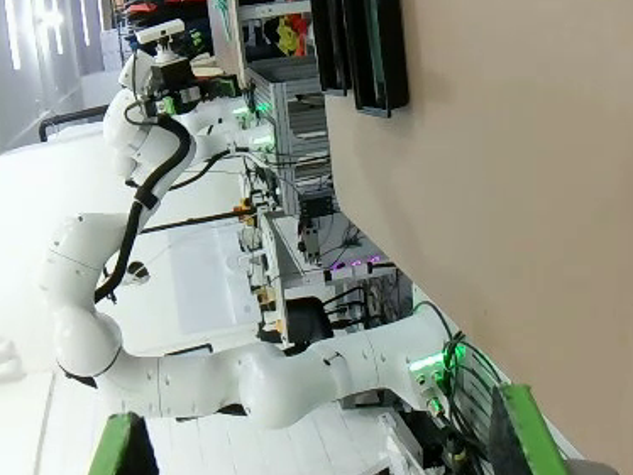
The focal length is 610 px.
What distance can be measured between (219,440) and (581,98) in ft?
11.458

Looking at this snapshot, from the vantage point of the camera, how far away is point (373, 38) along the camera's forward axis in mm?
744

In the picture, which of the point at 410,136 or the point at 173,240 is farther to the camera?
the point at 173,240

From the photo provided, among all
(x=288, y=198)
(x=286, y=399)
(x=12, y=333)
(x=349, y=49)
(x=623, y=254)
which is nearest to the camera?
(x=623, y=254)

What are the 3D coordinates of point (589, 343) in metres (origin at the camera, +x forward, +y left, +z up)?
(0.443, -0.213, -0.083)

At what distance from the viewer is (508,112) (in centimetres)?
50.7

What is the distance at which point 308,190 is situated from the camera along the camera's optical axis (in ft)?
9.333

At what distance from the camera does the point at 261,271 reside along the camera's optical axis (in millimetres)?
2778

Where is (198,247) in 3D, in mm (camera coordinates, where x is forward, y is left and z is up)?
(2859, 555, -47)

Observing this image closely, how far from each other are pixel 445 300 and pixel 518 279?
19.1 cm

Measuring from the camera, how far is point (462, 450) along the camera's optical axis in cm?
105.7

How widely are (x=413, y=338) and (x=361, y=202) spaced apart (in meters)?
0.276

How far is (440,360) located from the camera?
1.063 meters

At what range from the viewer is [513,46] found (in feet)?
1.550

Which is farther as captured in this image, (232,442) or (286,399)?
(232,442)

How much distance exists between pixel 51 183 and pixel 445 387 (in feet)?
11.591

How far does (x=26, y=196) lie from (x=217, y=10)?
6.973ft

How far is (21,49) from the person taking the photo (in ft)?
14.563

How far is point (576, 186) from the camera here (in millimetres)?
430

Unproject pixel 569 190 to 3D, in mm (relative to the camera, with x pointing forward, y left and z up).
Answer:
(439, -192, 37)

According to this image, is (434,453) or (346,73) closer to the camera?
(346,73)

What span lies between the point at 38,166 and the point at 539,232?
3.945m

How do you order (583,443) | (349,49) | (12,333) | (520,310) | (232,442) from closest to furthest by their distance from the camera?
(583,443) → (520,310) → (349,49) → (232,442) → (12,333)
